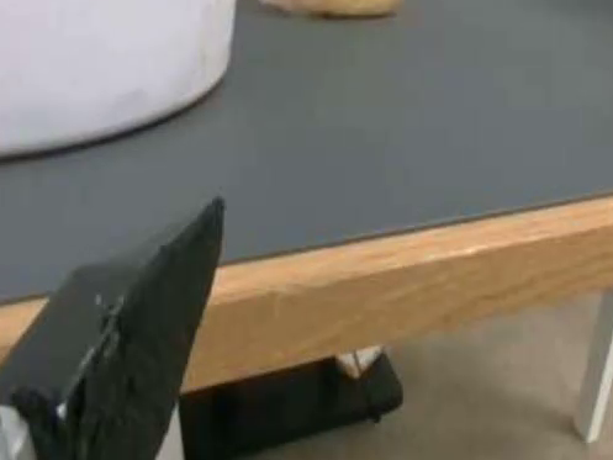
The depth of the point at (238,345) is 18.8 cm.
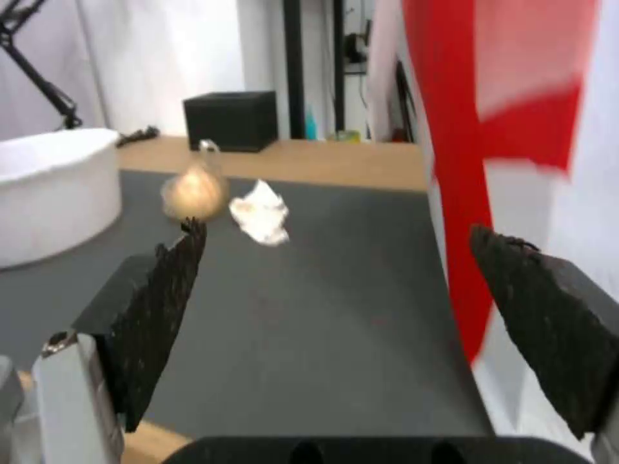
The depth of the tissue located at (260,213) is 44.4 cm.
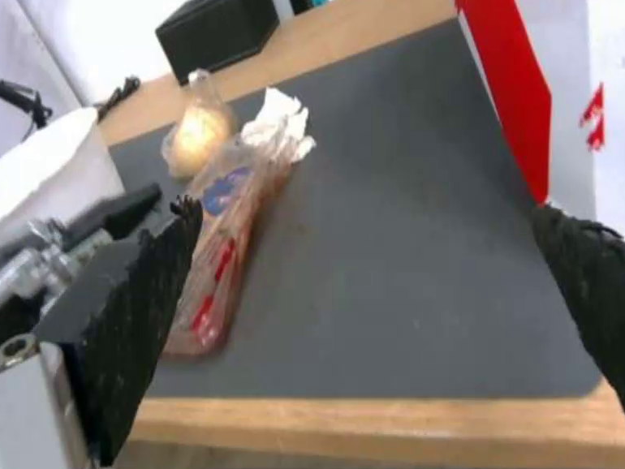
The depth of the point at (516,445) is 19.5 cm.
